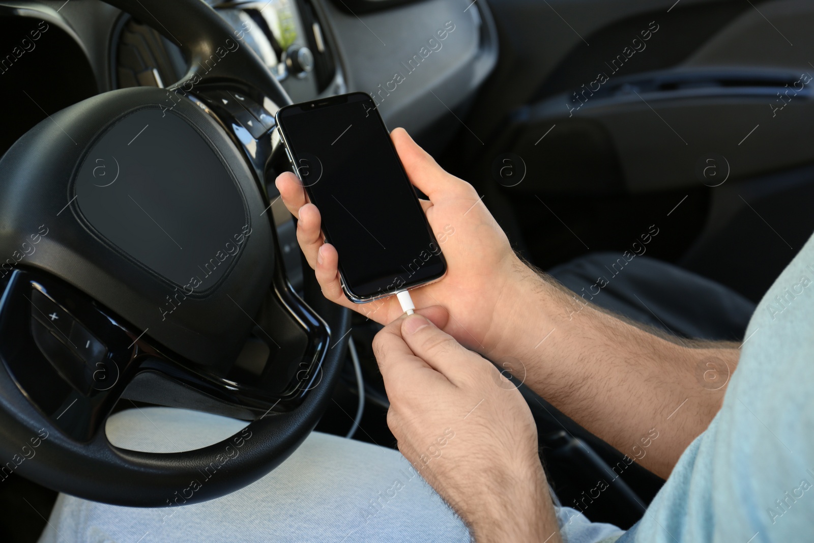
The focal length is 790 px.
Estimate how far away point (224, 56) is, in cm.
58.2
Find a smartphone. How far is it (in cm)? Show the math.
Position in the image: (360, 195)
Endpoints: (315, 100), (406, 287)
Size in the image = √((406 − 315)² + (287 − 100)²) = 208 px
True size ≈ 14.5 cm
Depth = focal length × true size / size in the image = 790 × 14.5 / 208 = 55.1 cm
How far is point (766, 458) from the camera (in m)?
0.359
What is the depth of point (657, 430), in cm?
56.0
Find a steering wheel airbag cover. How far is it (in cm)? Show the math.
Position in the image: (164, 199)
Endpoints: (107, 132), (227, 268)
Size in the image = √((227 − 107)² + (268 − 132)²) = 181 px
True size ≈ 11.6 cm
Depth = focal length × true size / size in the image = 790 × 11.6 / 181 = 50.6 cm
